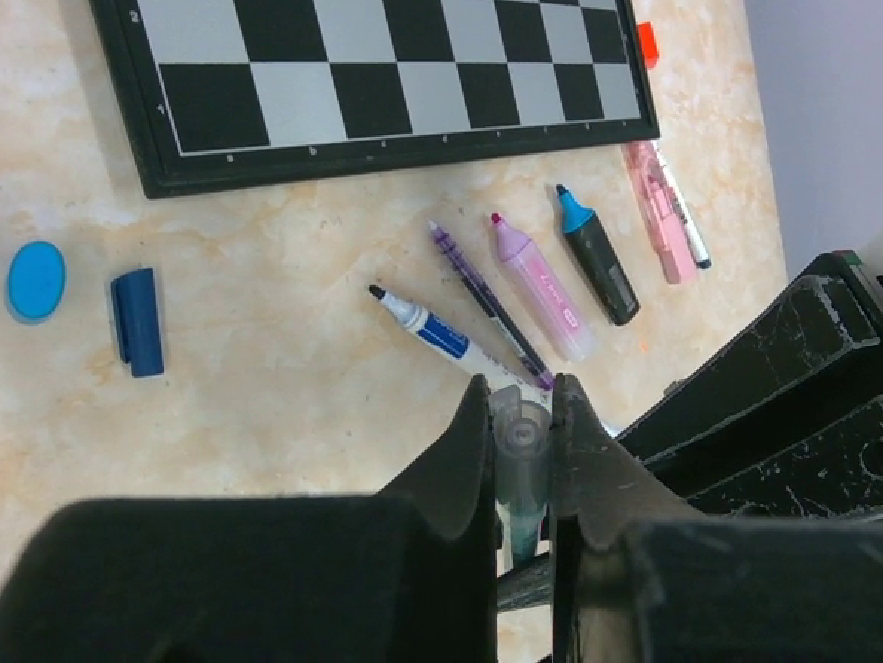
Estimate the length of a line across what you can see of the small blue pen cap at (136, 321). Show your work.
Actual size ~ 4.0 cm
Edges: (131, 272), (143, 377)
Size in pixels = sqrt((143 - 131)**2 + (377 - 272)**2) = 106 px
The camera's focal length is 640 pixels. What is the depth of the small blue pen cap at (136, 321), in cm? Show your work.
Depth = focal length * actual size / size in pixels = 640 * 4.0 / 106 = 24.2 cm
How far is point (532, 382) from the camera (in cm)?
37.3
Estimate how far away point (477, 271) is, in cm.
35.9
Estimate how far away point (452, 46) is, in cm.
33.5
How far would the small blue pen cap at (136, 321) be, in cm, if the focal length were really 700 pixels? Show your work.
Depth = focal length * actual size / size in pixels = 700 * 4.0 / 106 = 26.4 cm
